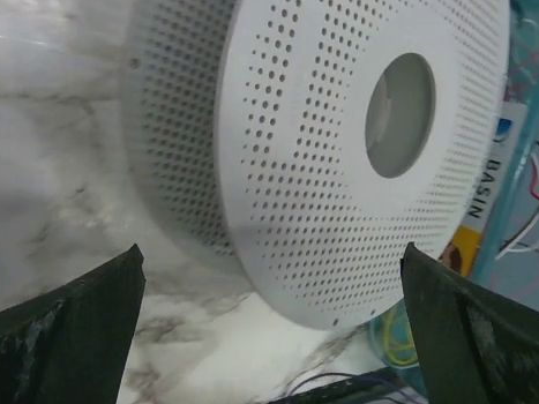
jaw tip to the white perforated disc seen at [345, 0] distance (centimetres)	9.2
